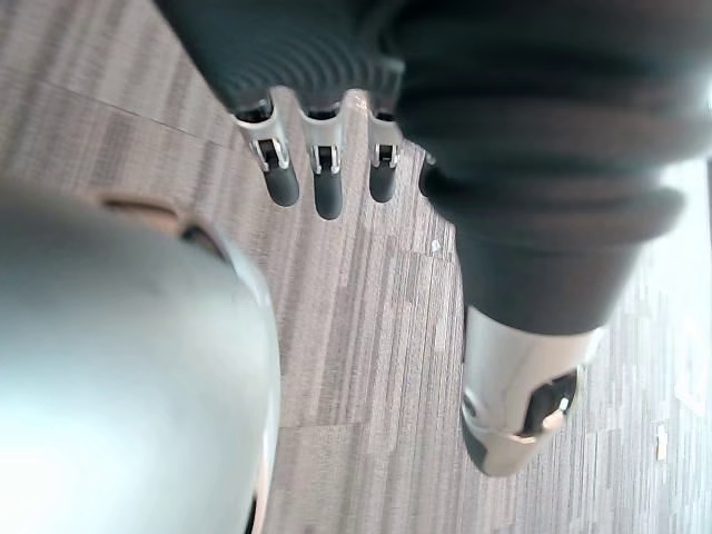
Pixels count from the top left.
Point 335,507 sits 27.8 in from the camera.
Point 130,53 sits 21.9 in from the camera.
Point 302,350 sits 27.4 in from the camera.
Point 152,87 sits 22.7 in from the camera.
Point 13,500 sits 3.8 in from the camera.
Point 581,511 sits 47.4 in from the camera.
